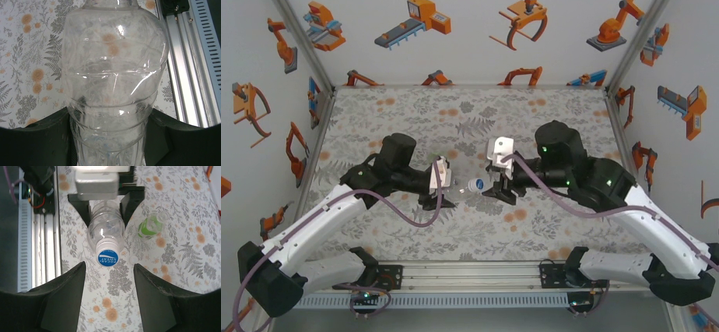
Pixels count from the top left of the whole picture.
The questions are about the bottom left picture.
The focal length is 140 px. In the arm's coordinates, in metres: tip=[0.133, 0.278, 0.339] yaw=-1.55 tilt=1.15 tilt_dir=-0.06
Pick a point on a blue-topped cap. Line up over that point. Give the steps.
Blue-topped cap: pixel (108, 257)
Spot straight below the gripper: (106, 268)
Offset right in the image ≈ 0.000 m
Offset up in the image ≈ 0.012 m
Image right, in the arm's axes = (cos(yaw), sin(yaw)) = (cos(-1.55), sin(-1.55)) = (0.021, -1.000)
Image up, in the arm's axes = (-sin(yaw), cos(yaw)) = (1.000, 0.021)
Move = offset right × image right + offset up × image up = 0.000 × (0.021, -1.000) + 0.012 × (1.000, 0.021) = (0.012, 0.000) m
Goal = tip + move = (0.133, 0.278) + (0.012, 0.000) = (0.145, 0.278) m
Length of the move = √(0.012² + 0.000²) = 0.012 m
Lined up before the move (within 0.02 m)? 0.012 < 0.02, so yes
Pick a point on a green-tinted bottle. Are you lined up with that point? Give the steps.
Green-tinted bottle: pixel (151, 227)
Spot straight below the gripper: (106, 268)
Offset right in the image ≈ 0.170 m
Offset up in the image ≈ 0.156 m
Image right, in the arm's axes = (cos(yaw), sin(yaw)) = (cos(-1.55), sin(-1.55)) = (0.021, -1.000)
Image up, in the arm's axes = (-sin(yaw), cos(yaw)) = (1.000, 0.021)
Move = offset right × image right + offset up × image up = 0.170 × (0.021, -1.000) + 0.156 × (1.000, 0.021) = (0.160, -0.167) m
Goal = tip + move = (0.133, 0.278) + (0.160, -0.167) = (0.293, 0.111) m
Length of the move = √(0.160² + (-0.167)²) = 0.231 m
Lined up (within 0.02 m)? 0.231 ≥ 0.02, so no
